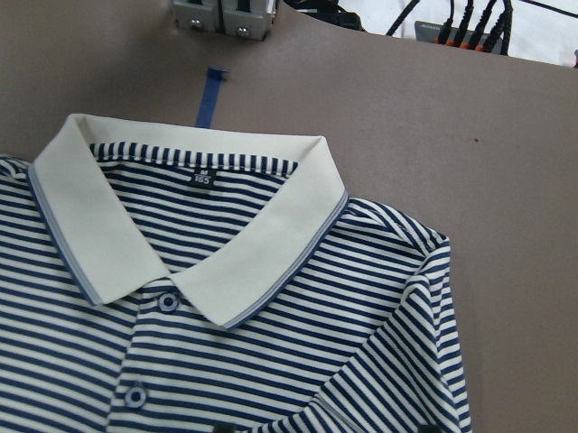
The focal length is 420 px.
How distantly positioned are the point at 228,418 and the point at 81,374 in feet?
0.257

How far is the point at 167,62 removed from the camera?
0.286 metres

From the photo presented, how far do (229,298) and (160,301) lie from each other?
0.124 ft

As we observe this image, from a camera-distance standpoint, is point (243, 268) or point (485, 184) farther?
point (485, 184)

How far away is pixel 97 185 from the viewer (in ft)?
0.791

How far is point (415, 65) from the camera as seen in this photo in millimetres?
305

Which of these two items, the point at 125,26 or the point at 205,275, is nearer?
the point at 205,275

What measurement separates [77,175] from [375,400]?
0.208 meters

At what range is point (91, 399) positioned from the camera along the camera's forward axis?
0.689ft

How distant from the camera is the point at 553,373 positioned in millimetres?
241

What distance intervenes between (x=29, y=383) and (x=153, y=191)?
0.119 metres

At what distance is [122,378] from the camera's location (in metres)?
0.213

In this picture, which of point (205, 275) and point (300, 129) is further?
point (300, 129)

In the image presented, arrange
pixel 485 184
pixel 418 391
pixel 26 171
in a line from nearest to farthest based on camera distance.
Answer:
pixel 418 391 < pixel 26 171 < pixel 485 184

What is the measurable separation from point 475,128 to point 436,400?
7.21 inches

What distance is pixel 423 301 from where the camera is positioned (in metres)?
0.217

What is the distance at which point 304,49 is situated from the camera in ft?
0.984

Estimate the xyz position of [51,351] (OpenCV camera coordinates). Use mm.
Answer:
(-124, 71, 216)

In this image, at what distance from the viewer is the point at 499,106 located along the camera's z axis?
300 millimetres

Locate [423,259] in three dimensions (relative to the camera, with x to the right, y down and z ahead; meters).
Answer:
(0.080, 0.027, 0.252)

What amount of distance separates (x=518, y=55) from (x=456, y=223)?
0.293 meters

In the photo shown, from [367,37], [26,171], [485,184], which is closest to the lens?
[26,171]

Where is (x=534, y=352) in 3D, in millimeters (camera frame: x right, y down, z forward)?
(143, 81, 244)
